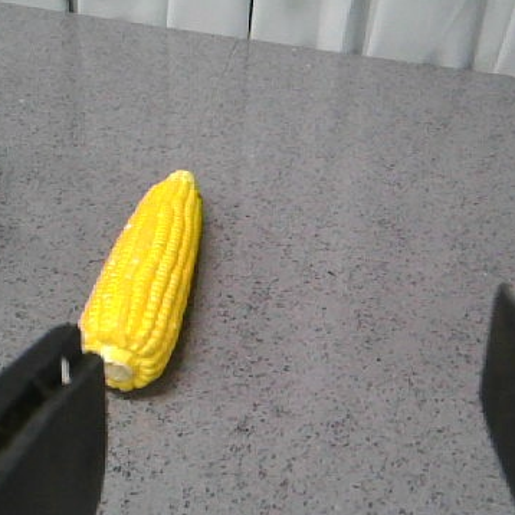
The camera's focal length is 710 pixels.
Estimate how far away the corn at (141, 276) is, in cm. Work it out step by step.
Physical size ~ 5.2 cm
Edge pixels: (105, 260), (190, 297)
Size in pixels = sqrt((190 - 105)**2 + (297 - 260)**2) = 93 px
Depth = focal length * physical size / size in pixels = 710 * 5.2 / 93 = 39.7 cm
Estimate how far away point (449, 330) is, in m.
0.443
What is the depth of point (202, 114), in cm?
63.3
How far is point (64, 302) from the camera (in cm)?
42.9
